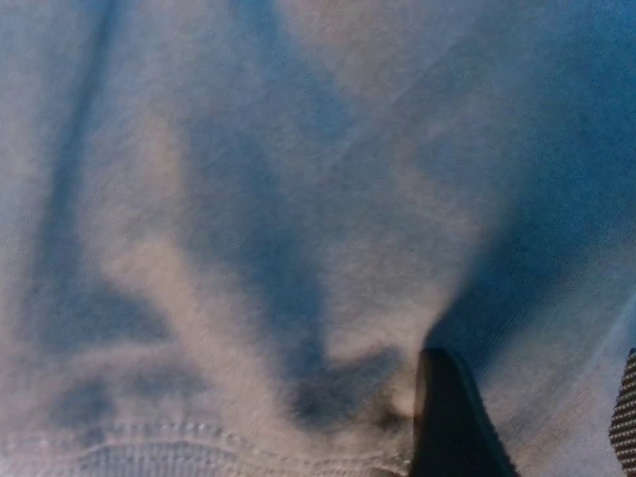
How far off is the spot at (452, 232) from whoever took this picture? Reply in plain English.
About 10.8 centimeters from the camera.
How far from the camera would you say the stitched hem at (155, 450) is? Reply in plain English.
Roughly 11.4 centimeters.
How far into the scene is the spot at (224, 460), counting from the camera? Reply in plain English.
Approximately 11.7 centimeters.
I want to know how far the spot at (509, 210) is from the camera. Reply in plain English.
Around 10.8 centimeters.
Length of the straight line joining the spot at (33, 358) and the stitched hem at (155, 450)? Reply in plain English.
approx 2.9 centimeters
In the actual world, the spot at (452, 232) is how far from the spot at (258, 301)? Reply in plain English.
Just about 3.7 centimeters.
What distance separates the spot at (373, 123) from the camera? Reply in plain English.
The camera is 10.0 centimeters from the spot at (373, 123).
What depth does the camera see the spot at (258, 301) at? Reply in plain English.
The camera is 10.6 centimeters from the spot at (258, 301).
